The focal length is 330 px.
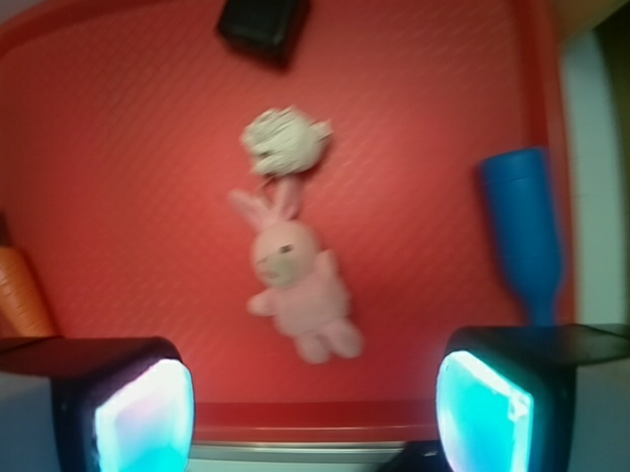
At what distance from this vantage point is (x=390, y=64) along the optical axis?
7.59 inches

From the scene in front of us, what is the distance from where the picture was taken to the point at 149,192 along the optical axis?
0.206 metres

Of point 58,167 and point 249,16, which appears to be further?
point 58,167

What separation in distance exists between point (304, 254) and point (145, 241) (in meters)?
0.111

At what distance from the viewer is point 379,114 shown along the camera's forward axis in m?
0.195

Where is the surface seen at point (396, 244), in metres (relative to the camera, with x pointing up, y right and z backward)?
(-0.005, 0.048, -0.199)

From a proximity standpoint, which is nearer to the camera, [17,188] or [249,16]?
[249,16]

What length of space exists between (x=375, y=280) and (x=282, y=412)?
0.101 m

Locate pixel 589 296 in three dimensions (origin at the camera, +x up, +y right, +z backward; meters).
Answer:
(-0.037, 0.169, -0.196)

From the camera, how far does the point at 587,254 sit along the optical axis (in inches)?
7.67

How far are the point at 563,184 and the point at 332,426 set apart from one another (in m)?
0.190

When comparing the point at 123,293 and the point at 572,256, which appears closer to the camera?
the point at 572,256

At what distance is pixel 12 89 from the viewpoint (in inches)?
8.16

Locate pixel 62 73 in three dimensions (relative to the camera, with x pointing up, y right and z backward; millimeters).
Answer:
(111, -171, -204)

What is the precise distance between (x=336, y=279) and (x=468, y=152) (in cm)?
10.8

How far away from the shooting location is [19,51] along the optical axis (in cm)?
20.5

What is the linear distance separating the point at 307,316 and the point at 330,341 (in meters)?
0.017

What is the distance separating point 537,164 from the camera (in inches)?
6.42

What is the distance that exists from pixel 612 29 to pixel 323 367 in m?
0.271

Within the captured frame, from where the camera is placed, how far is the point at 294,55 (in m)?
0.195

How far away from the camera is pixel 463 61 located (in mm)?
190
